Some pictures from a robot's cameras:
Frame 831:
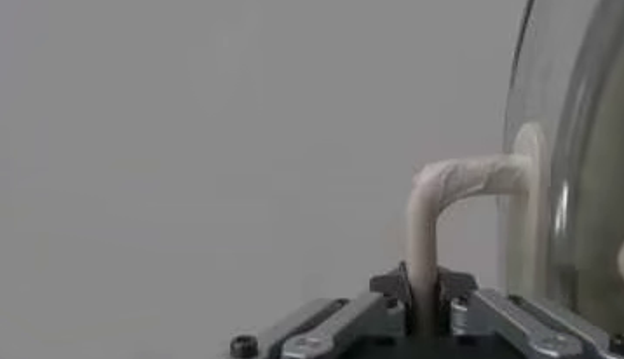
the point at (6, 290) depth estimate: 54.0 cm
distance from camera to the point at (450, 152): 50.0 cm
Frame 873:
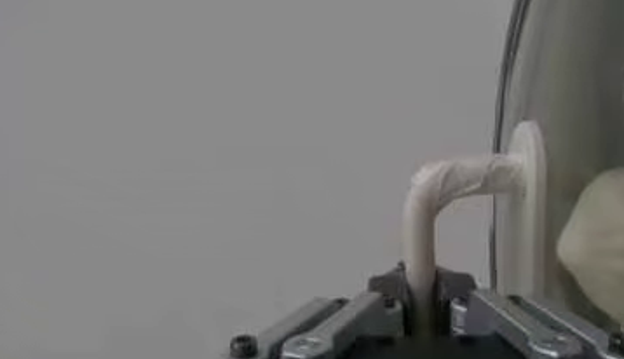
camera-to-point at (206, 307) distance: 52.3 cm
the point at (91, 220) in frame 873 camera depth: 52.7 cm
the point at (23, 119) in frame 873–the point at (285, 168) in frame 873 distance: 22.9 cm
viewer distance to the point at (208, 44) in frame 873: 51.0 cm
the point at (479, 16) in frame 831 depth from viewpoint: 49.0 cm
